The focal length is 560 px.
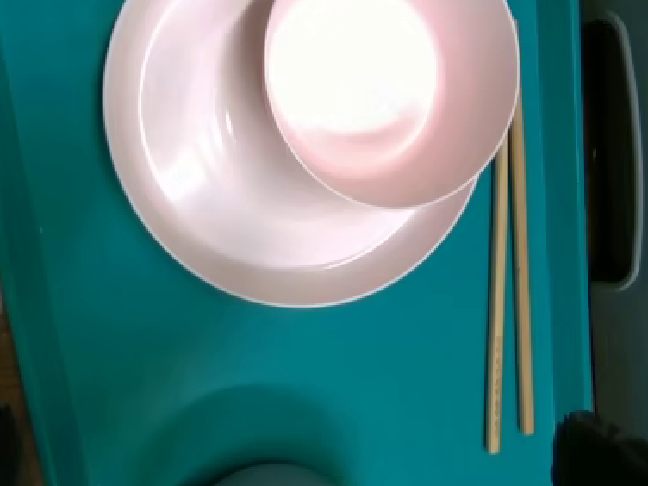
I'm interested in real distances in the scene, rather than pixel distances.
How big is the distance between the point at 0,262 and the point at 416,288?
0.204 metres

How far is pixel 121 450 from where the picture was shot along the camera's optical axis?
0.267m

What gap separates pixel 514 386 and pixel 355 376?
103 millimetres

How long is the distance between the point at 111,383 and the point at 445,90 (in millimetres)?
219

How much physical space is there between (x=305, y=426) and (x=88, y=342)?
0.396 ft

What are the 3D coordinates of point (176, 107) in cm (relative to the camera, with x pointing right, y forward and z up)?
(-6.8, 25.1, 6.2)

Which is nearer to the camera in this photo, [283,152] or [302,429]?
[283,152]

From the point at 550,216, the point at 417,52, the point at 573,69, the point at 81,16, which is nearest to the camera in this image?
the point at 81,16

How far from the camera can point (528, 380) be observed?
33.9 cm

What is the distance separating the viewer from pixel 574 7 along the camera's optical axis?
303 mm

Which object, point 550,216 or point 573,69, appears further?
point 550,216

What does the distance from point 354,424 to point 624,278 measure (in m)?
0.174

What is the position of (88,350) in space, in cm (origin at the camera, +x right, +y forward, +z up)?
(-11.0, 25.6, -5.1)

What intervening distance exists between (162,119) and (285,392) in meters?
0.150

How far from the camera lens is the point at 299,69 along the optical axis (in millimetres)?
267

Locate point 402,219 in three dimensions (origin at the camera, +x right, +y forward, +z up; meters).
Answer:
(0.040, 0.293, 0.012)

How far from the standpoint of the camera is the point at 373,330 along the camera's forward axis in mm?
305

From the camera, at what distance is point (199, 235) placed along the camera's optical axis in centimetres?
25.9

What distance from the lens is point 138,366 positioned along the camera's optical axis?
0.870 ft

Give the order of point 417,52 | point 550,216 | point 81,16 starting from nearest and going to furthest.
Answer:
point 81,16 < point 417,52 < point 550,216

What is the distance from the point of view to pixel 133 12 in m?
0.231

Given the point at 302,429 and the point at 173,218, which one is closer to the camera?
the point at 173,218

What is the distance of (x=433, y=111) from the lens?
29.0 centimetres
